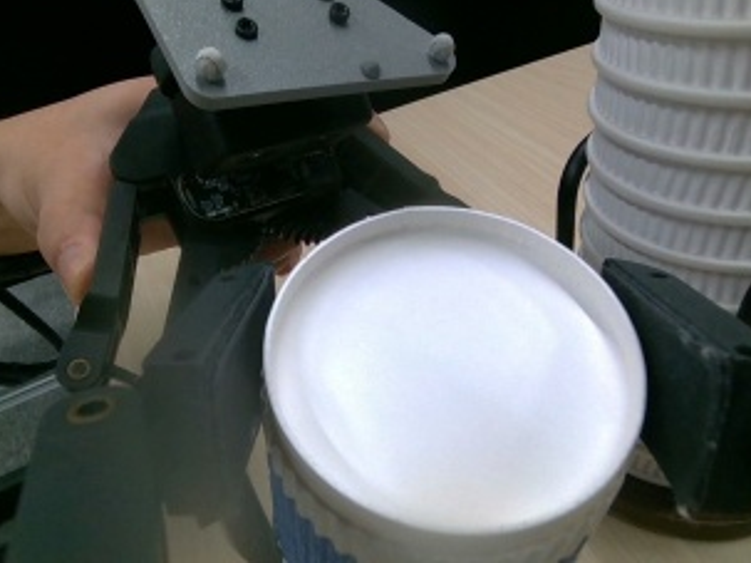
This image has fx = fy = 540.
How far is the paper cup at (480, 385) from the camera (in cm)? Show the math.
Actual size ≈ 5.0 cm
Edges: (266, 385), (643, 385)
Size in the image = 643 - 266 = 377 px
Distance from the camera = focal length * actual size / size in the image = 540 * 5.0 / 377 = 7.2 cm
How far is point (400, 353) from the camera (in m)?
0.075
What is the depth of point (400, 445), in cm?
6.7
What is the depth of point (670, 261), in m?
0.148
